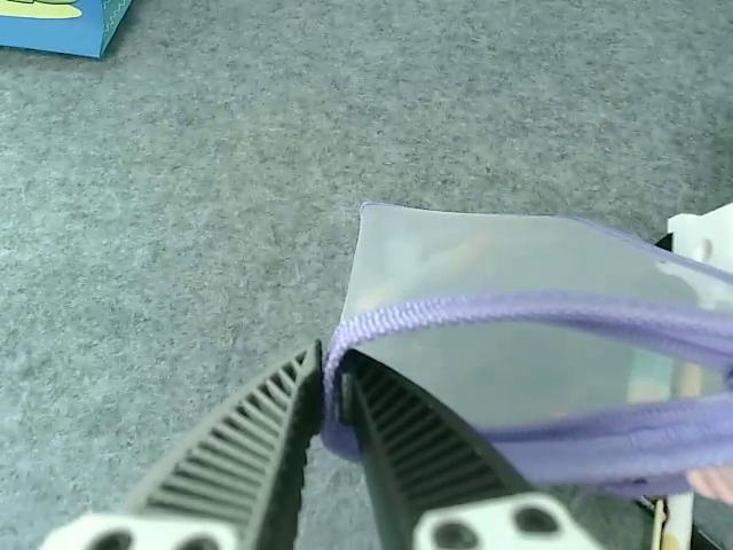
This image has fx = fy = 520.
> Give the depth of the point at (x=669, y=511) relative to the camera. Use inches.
9.3 in
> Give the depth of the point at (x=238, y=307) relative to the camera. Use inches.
11.4 in
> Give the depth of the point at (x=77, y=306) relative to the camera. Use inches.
11.4 in
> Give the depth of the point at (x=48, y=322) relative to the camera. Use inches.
11.3 in
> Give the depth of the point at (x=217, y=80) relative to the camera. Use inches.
13.8 in
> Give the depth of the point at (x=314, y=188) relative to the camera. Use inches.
12.5 in
